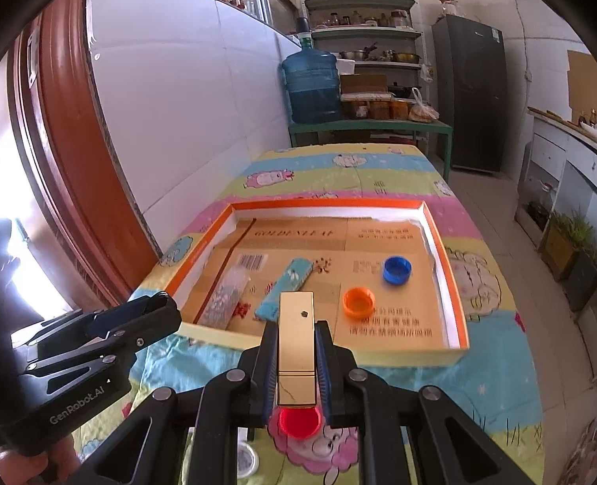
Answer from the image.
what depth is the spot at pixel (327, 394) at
Around 0.065 metres.
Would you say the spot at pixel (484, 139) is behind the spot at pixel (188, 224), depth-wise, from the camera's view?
yes
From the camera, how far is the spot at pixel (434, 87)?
The depth is 1.606 metres.
